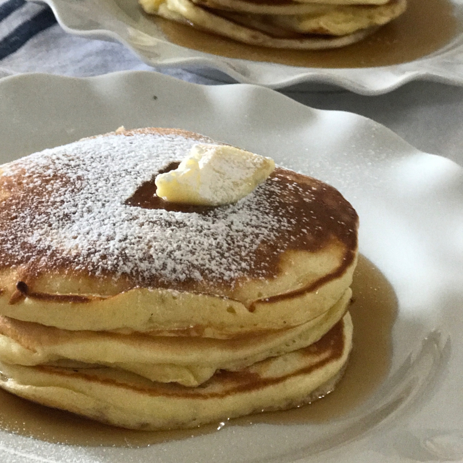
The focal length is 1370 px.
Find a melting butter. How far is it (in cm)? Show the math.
Position in the image: (213, 175)
Edge pixels: (156, 187), (274, 163)
Size in pixels = √((274 - 156)² + (187 - 163)²) = 120 px
Real size ≈ 3.4 cm
Depth = focal length · real size / size in pixels = 1370 · 3.4 / 120 = 38.8 cm
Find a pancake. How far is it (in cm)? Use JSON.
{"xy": [143, 285], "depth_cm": 36.9}
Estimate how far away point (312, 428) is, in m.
0.378
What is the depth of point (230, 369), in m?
0.386
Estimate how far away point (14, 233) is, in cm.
38.8
